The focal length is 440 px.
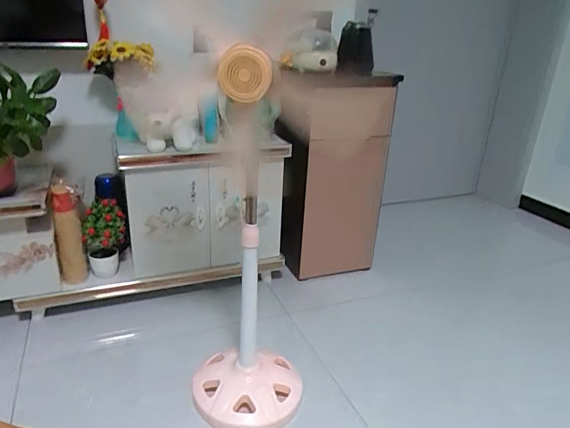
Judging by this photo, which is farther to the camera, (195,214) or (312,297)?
(312,297)

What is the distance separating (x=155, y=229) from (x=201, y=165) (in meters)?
0.245

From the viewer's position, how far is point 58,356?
1.356 meters

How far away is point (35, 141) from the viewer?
115.4 centimetres

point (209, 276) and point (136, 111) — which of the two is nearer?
point (136, 111)

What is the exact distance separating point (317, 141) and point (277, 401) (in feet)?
2.487

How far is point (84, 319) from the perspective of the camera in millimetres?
1400

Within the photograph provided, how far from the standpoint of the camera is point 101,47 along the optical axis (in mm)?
1214

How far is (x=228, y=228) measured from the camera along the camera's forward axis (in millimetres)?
1402

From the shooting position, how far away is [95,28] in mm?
1201

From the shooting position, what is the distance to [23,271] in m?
1.222

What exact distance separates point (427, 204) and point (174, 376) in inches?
68.94

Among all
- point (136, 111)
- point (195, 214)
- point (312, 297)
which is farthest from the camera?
point (312, 297)

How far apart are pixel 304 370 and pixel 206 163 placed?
765 mm

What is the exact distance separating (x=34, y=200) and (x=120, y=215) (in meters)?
0.249

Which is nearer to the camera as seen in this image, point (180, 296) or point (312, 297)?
point (180, 296)

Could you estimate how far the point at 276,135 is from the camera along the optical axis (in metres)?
1.307

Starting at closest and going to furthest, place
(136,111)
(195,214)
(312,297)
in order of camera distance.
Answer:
(136,111), (195,214), (312,297)

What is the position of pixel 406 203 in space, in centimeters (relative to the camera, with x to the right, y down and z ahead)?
(67.8, -5.9, 252.9)

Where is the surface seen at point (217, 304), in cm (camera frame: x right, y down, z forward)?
(-22.5, 30.0, 144.9)

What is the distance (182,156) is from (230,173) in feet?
0.483

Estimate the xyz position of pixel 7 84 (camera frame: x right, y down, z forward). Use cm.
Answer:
(-71.9, -33.4, 109.0)

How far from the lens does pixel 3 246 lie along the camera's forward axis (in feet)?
3.901
